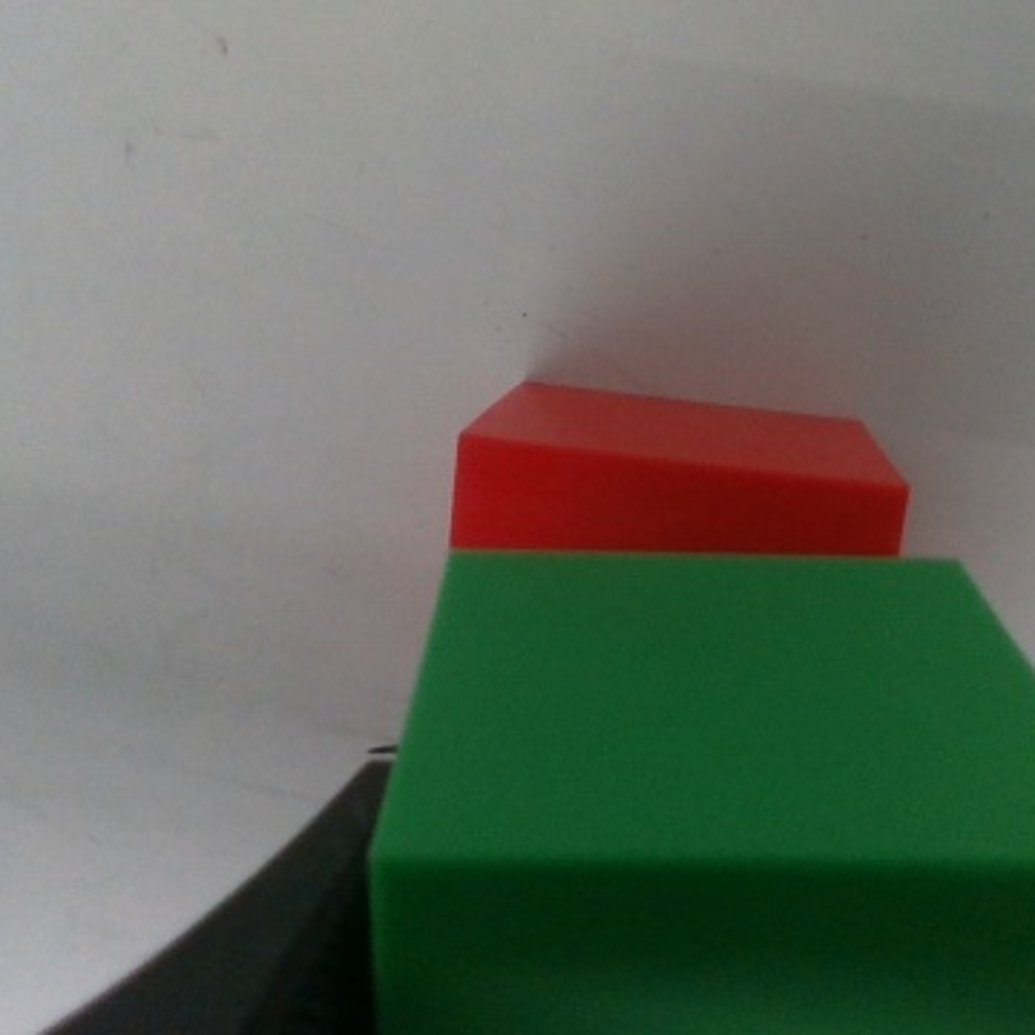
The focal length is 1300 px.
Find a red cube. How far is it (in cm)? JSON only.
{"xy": [688, 481], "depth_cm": 14.4}
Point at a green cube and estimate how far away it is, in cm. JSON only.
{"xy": [746, 780], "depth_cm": 9.3}
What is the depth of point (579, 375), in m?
0.184
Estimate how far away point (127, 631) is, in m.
0.194
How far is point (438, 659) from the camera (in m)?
0.108
